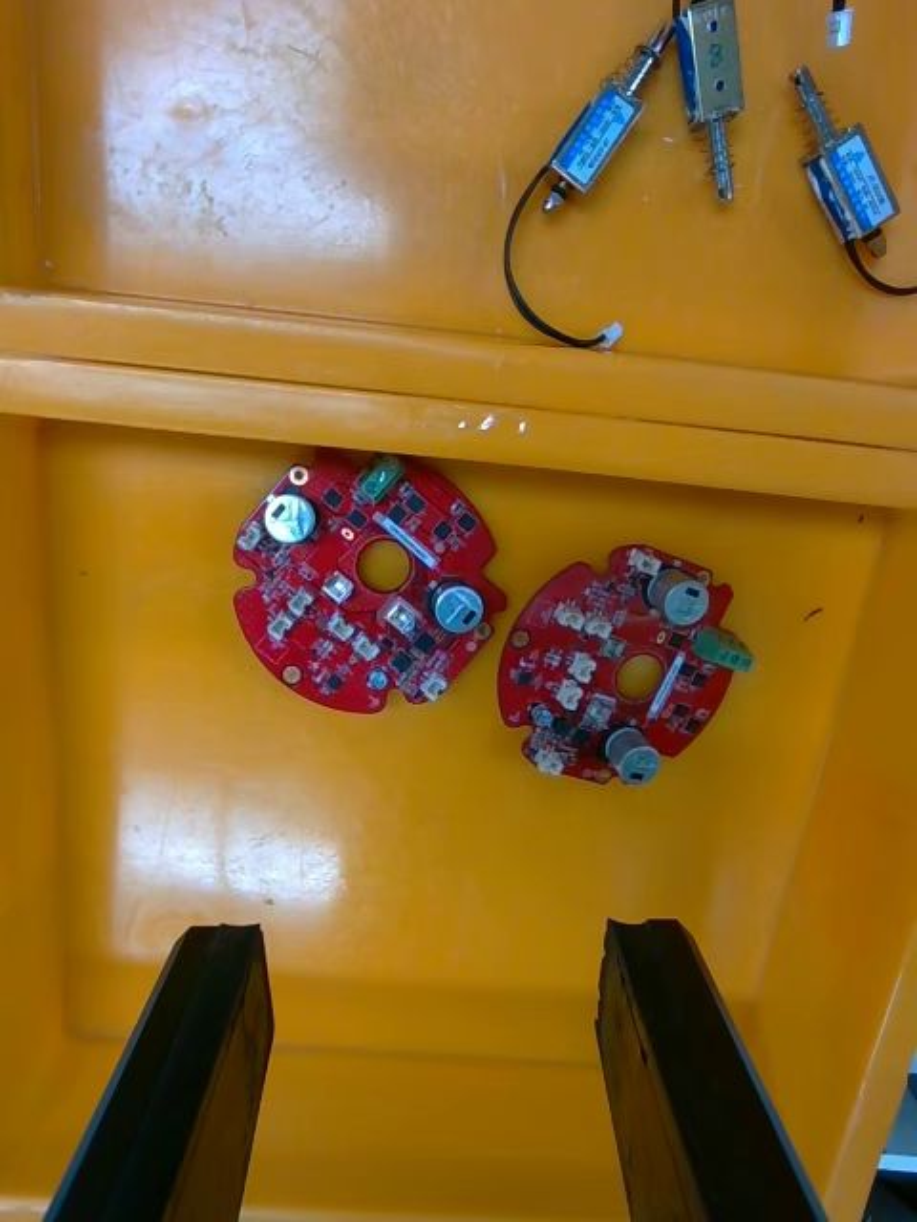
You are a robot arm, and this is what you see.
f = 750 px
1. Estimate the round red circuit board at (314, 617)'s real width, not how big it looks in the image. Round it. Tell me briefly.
The real-world width of the round red circuit board at (314, 617) is close to 0.09 m.
